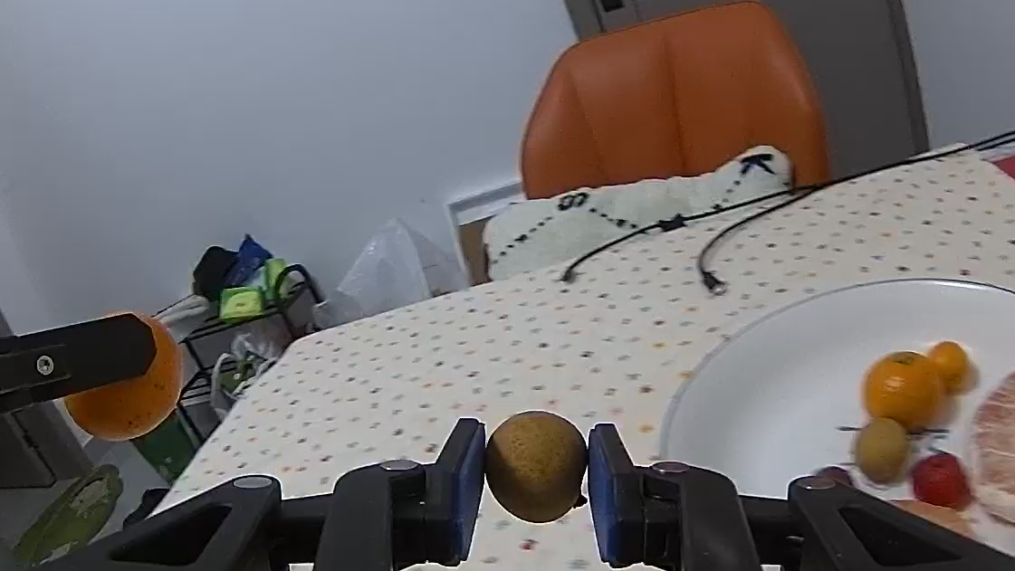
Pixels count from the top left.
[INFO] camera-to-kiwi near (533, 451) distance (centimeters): 12.3
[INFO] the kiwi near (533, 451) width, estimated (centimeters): 1.8
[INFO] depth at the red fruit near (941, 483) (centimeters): 22.5
